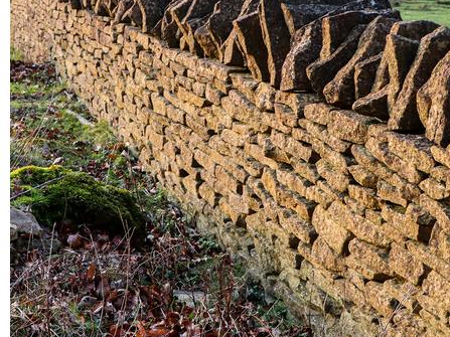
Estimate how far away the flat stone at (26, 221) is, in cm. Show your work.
Edges: (13, 206), (13, 240)
Real size ≈ 23.8 cm
Size in pixels = 240 − 206 = 34 px
Focal length ≈ 750 px
Depth = focal length × real size / size in pixels = 750 × 23.8 / 34 = 525.0 cm
